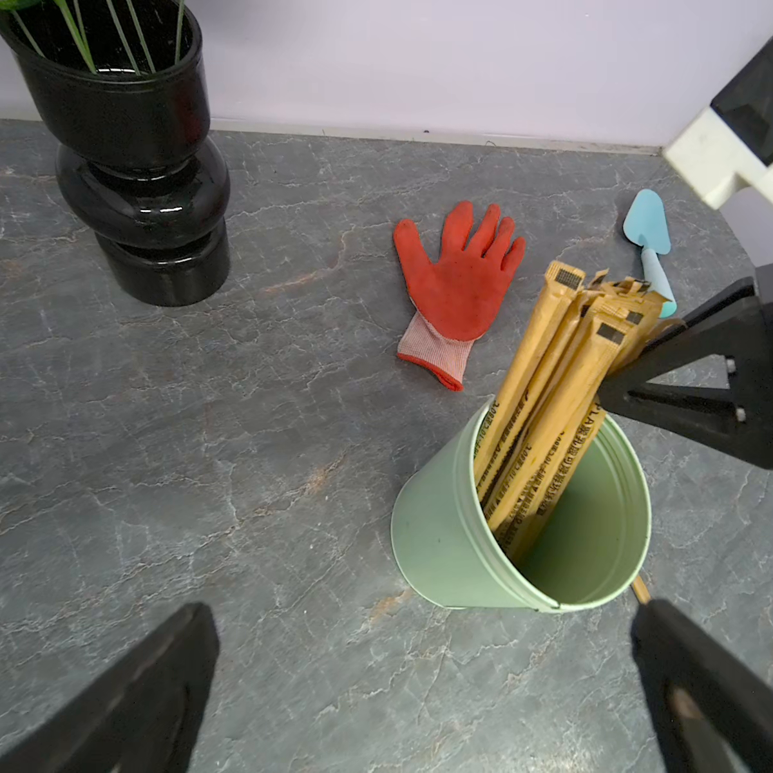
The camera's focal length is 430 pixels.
the red glove forward offset from fingertips along the gripper's axis - 14.7 inches
lateral move to align with the red glove - right by 1.6 inches
